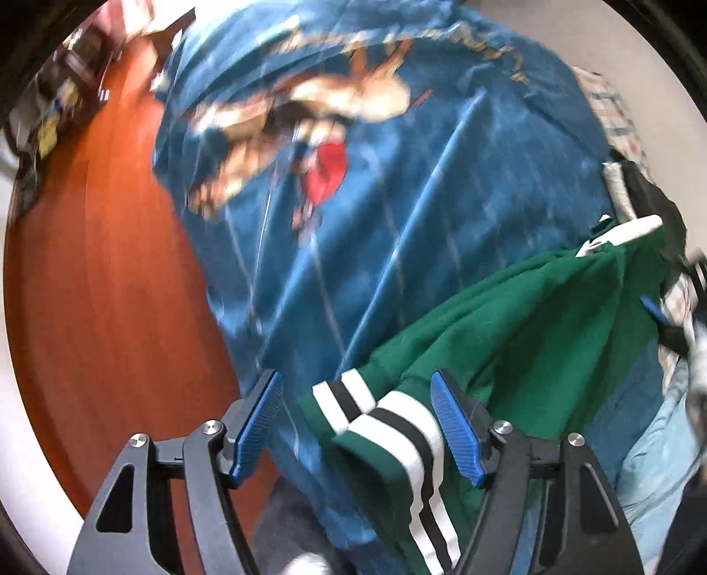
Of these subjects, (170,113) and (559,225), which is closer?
(170,113)

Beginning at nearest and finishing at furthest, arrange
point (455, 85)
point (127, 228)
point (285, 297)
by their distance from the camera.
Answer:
1. point (285, 297)
2. point (455, 85)
3. point (127, 228)

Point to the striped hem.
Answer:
[397, 424]

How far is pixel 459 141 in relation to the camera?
0.792ft

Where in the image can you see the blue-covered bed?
(397, 198)

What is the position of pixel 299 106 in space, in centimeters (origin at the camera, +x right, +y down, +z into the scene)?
(-5.3, -18.2, 20.4)

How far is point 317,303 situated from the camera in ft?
0.645

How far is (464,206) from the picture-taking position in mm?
236

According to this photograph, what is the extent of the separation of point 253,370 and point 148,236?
610mm

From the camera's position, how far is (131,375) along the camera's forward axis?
52.0cm

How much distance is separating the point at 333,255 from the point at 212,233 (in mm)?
116

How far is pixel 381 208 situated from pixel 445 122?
0.507 feet

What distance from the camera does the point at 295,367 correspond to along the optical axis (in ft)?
0.666

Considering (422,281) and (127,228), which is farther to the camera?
(127,228)

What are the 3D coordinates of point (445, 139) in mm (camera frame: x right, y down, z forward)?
(96, -171, 240)

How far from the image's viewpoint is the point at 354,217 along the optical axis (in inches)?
7.89

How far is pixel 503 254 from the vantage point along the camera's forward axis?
0.835 feet

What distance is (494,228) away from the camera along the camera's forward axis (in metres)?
0.251

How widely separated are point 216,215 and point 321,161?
103 millimetres
